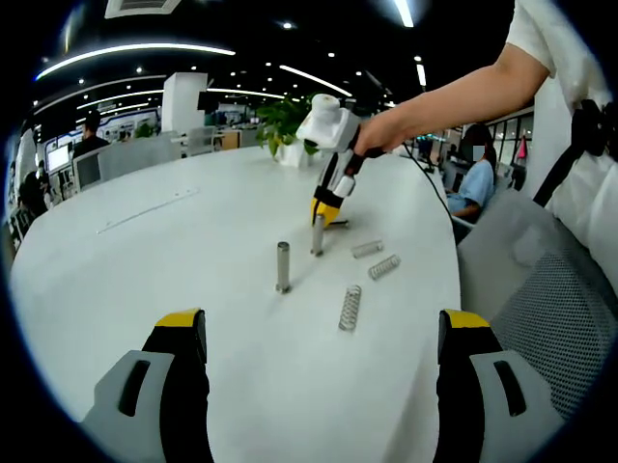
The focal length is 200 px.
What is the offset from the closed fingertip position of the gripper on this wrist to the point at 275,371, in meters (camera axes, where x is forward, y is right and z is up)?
(0.013, -0.036, -0.057)

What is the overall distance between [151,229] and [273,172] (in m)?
0.453

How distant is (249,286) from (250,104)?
262.50 inches

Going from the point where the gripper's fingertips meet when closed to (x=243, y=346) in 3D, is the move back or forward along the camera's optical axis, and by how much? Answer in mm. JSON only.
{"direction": "forward", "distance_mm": 28}

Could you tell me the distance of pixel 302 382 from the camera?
0.122 meters

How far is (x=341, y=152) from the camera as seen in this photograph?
27.3cm

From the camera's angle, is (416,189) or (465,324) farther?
(416,189)

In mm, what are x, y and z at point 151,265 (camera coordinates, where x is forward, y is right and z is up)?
(204, -223, -54)

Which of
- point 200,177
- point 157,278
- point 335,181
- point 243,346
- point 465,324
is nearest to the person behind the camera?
point 465,324

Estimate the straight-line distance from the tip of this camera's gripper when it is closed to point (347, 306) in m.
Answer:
0.088

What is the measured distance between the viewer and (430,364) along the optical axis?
133 mm

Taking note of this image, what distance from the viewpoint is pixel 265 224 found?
33.7 cm

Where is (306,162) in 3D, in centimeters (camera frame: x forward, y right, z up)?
(76.3, -4.0, 24.4)

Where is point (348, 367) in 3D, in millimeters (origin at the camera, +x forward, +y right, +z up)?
(136, 25, -116)

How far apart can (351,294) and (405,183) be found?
637 mm

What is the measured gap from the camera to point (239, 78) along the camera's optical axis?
4660 millimetres

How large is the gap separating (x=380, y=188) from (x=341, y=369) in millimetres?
554

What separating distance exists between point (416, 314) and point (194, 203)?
454 millimetres

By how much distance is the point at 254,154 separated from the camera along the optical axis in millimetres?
971

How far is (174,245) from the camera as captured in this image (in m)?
0.252

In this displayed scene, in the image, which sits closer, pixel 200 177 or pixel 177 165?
pixel 200 177

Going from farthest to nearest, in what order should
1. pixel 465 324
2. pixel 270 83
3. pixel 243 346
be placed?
1. pixel 270 83
2. pixel 243 346
3. pixel 465 324

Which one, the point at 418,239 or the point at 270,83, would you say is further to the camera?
the point at 270,83

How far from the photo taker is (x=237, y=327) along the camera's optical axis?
161mm

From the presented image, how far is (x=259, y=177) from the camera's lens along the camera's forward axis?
58.3 centimetres

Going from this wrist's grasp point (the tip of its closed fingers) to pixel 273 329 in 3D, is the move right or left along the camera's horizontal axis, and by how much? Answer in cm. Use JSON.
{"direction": "left", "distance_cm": 4.3}

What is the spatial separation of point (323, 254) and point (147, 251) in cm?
26.9
